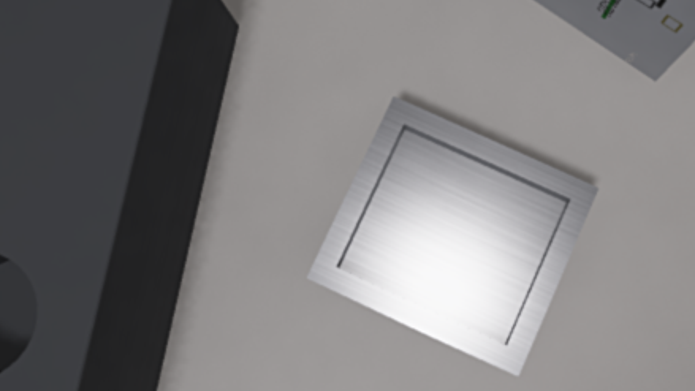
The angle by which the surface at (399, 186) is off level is 0°.
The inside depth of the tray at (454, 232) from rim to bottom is 1.1 centimeters.
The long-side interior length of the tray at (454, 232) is 6.2 centimeters.
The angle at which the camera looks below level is 81°.
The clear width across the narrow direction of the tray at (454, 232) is 5.3 centimeters.
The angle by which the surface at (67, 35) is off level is 0°.
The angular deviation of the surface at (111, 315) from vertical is 0°.
